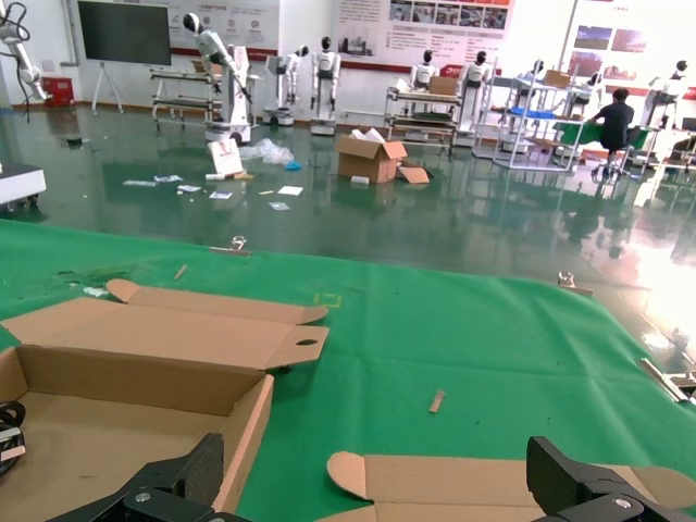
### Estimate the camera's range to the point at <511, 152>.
5468 mm.

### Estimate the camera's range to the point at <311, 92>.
6283 mm.

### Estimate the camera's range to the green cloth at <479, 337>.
562 mm.

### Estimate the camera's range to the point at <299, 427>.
396 mm.

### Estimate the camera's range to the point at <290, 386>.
447 mm.

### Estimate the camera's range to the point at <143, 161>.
4206 mm.

